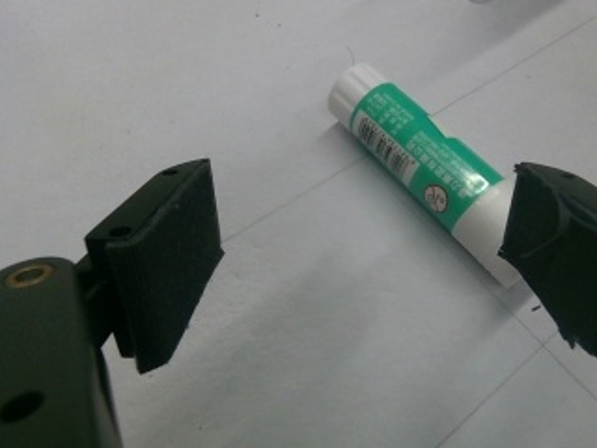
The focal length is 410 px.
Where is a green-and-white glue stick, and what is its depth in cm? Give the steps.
Position in the image: (452, 182)
Opposite edges: (413, 195), (463, 144)
Apparent size = √((463 - 413)² + (195 - 144)²) = 71 px
Real size ≈ 2.3 cm
Distance = focal length · real size / apparent size = 410 · 2.3 / 71 = 13.3 cm
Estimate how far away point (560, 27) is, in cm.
20.5
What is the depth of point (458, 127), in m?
0.170
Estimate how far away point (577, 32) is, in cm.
20.3
